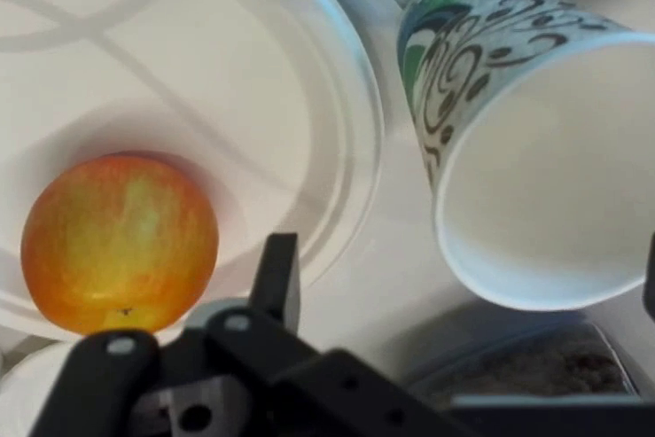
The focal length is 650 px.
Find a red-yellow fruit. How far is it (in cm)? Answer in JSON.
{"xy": [125, 242], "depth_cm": 24.4}
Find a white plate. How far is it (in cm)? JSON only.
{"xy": [228, 33], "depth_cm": 25.3}
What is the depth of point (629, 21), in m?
0.271
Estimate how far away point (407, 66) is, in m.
0.231
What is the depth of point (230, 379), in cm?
11.0
